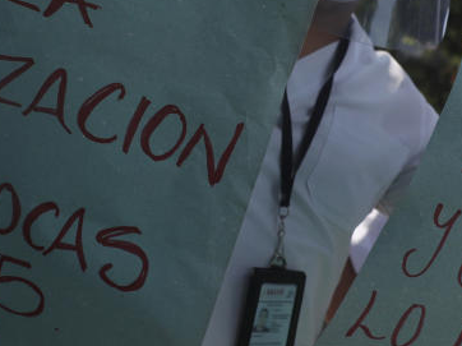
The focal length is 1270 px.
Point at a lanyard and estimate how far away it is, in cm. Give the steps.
Pixel: (294, 158)
Edges: (271, 263), (342, 38)
Span in the image = sqrt((342 - 271)**2 + (263 - 38)**2) = 236 px
Real span ~ 24.6 cm
Distance = focal length * real span / span in the image = 1270 * 24.6 / 236 = 132.4 cm
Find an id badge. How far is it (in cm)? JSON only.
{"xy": [268, 321], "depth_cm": 132.0}
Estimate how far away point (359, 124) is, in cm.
139.8
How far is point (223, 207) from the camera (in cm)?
119.7
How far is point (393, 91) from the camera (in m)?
1.444
